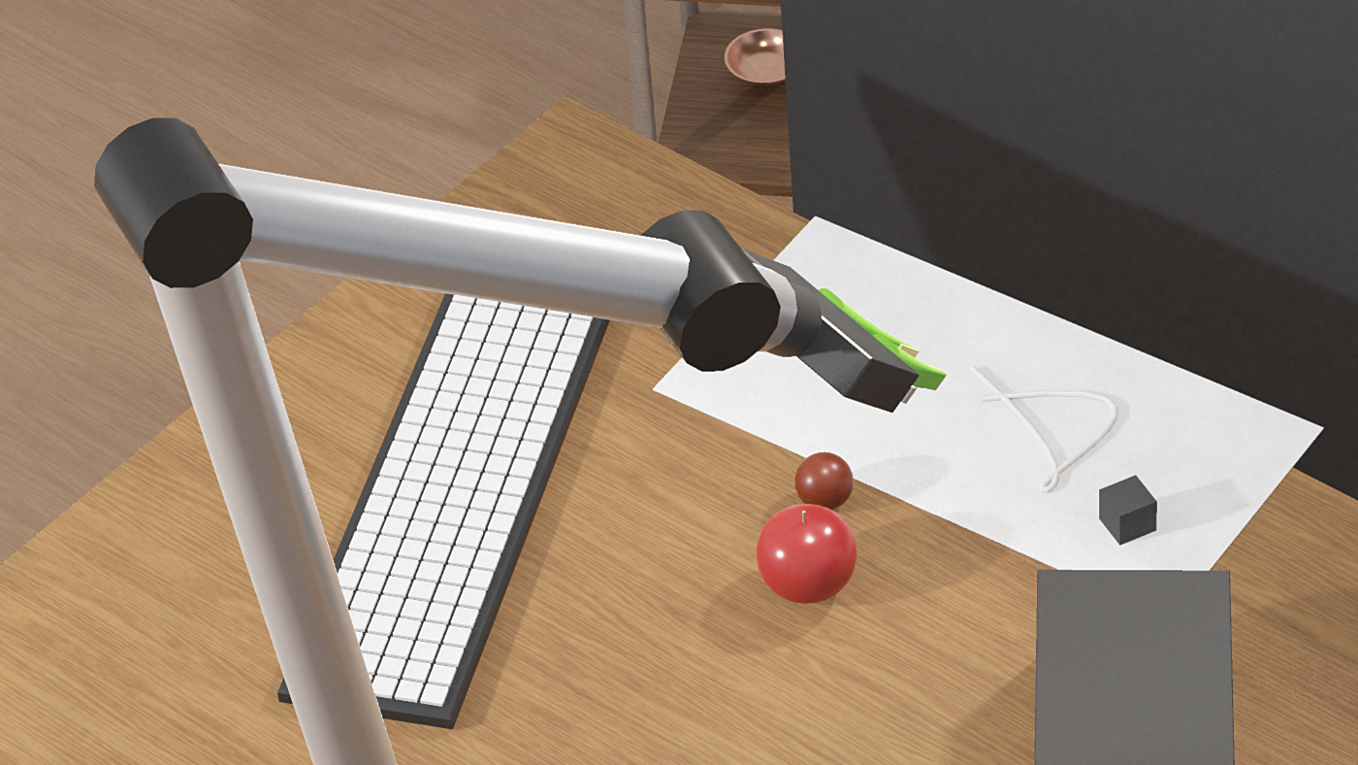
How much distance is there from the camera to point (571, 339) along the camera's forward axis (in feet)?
12.049

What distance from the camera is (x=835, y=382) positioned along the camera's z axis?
294.8cm

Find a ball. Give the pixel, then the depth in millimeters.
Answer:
[824, 480], 3521 millimeters

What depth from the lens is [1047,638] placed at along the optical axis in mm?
3325

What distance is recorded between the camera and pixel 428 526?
11.619 ft

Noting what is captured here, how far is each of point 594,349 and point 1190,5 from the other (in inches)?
21.51

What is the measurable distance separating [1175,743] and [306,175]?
178.5cm

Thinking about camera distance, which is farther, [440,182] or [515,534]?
[440,182]

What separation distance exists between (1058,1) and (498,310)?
538 mm

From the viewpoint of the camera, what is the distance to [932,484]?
11.689ft

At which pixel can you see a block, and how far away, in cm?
(1127, 510), 349.0 cm

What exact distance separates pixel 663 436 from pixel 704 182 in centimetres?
28.1

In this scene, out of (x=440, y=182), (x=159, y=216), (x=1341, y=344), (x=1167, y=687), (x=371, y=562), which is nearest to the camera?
(x=159, y=216)

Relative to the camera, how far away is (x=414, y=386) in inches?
143.72

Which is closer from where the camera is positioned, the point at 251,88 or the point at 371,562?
the point at 371,562

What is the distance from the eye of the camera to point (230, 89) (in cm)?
492.7

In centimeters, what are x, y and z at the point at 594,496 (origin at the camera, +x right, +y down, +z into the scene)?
(-6.3, 8.4, 357.7)

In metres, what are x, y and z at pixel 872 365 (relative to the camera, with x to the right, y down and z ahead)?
(0.118, -0.010, 2.943)

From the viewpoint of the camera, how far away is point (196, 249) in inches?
106.58
